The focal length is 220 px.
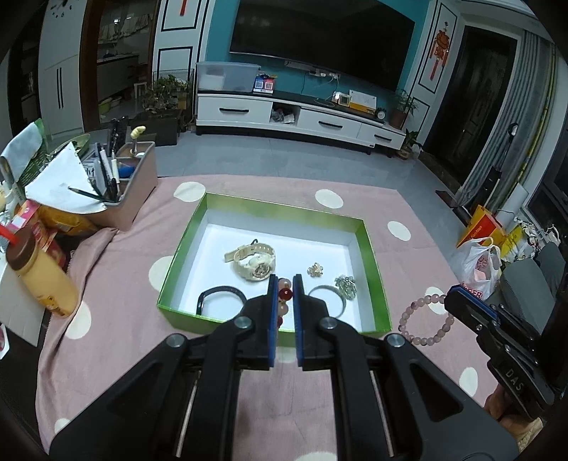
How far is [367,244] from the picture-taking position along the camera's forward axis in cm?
33.4

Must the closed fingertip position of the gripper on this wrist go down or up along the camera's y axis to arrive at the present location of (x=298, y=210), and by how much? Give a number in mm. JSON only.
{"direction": "up", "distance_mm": 58}

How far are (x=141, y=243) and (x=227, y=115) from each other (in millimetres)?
1535

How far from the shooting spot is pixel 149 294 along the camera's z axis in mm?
262

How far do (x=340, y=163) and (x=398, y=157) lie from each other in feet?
3.576

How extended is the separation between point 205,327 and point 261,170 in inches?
50.51

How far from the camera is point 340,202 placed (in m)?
0.521

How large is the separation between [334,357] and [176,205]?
41.9 cm

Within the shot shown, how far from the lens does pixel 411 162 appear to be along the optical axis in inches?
90.17

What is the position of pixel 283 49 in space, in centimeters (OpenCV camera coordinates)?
(-0.7, -148.9, 140.8)

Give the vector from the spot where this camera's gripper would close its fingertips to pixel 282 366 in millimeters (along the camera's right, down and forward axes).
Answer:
(-2, 146, 106)

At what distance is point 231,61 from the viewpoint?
146.5cm

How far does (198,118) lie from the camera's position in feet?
4.924

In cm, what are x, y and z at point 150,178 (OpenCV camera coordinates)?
(-28.5, -9.9, 39.7)

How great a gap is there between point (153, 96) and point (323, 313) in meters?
1.946

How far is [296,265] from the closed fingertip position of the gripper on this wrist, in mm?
230

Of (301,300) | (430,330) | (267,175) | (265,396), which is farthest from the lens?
(267,175)

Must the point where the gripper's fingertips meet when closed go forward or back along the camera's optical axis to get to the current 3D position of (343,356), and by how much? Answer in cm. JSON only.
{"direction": "back", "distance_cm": 7.0}

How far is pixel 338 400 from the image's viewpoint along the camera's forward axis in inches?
1.82

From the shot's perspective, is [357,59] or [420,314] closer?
[420,314]

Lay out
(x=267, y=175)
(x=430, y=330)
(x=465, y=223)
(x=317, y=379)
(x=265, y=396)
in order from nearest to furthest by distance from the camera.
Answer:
(x=265, y=396)
(x=317, y=379)
(x=430, y=330)
(x=267, y=175)
(x=465, y=223)

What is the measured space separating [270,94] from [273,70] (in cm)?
30.7

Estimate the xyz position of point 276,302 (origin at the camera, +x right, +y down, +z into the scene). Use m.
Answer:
(-0.003, 0.035, 0.095)

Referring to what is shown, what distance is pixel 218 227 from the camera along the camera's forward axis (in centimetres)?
38.0

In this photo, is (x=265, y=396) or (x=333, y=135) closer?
(x=265, y=396)

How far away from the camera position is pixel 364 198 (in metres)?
0.557

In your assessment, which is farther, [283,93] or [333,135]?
[333,135]
